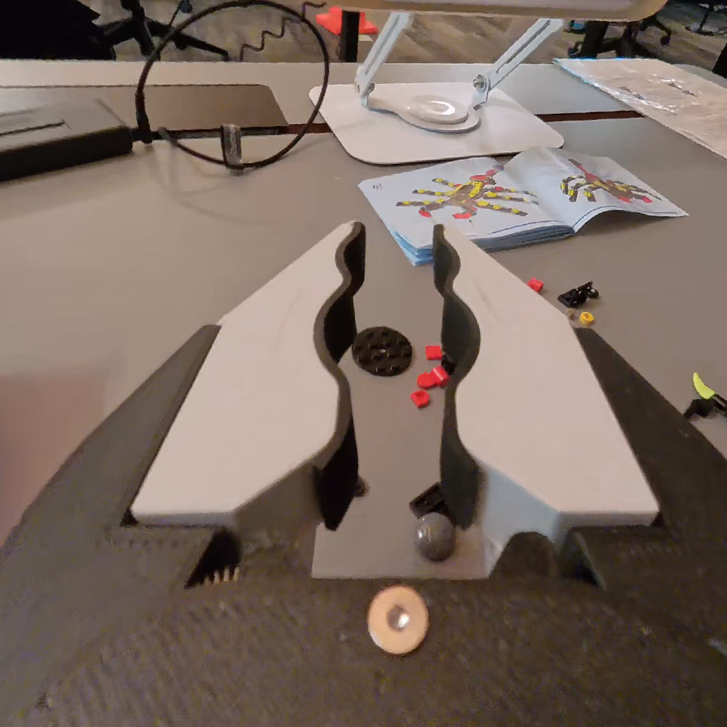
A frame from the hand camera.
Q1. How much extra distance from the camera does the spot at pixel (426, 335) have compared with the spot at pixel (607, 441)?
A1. 20.5cm

